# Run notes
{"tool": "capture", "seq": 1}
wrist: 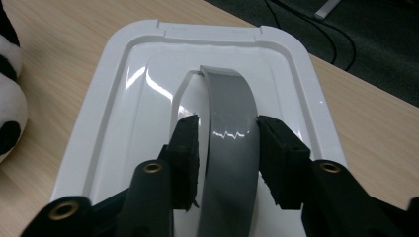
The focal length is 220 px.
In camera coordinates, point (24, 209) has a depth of 23 cm.
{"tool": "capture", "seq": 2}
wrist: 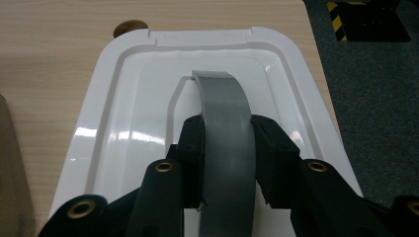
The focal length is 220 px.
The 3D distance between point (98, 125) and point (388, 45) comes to 148 cm.
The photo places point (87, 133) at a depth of 16 cm.
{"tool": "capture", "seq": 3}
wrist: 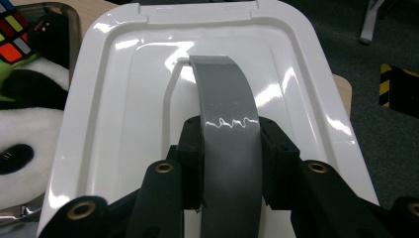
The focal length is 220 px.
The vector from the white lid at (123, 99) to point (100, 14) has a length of 38 cm.
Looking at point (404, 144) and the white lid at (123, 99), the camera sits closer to the white lid at (123, 99).
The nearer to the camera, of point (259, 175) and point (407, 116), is point (259, 175).
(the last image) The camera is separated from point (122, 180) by 13 cm.
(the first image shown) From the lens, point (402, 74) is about 128 cm away.
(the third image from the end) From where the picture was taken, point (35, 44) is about 34 cm away.
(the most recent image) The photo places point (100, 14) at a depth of 45 cm.
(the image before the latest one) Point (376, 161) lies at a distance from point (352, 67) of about 49 cm.
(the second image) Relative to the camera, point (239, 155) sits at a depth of 9 cm.
